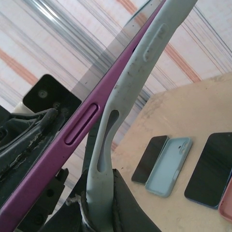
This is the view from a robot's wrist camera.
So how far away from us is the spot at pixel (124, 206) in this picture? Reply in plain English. The range from the camera to the spot at pixel (124, 206) is 6.6 cm.
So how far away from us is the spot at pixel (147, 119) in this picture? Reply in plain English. The range from the camera to the spot at pixel (147, 119) is 71.2 cm.
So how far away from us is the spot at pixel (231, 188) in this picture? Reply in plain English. The range from the camera to the spot at pixel (231, 188) is 31.3 cm.
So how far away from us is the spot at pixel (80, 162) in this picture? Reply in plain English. The range from the camera to the spot at pixel (80, 162) is 76.0 cm.
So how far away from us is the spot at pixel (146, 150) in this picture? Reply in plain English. The range from the camera to the spot at pixel (146, 150) is 56.2 cm.
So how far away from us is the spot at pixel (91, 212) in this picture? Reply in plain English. The range from the camera to the spot at pixel (91, 212) is 7.1 cm.
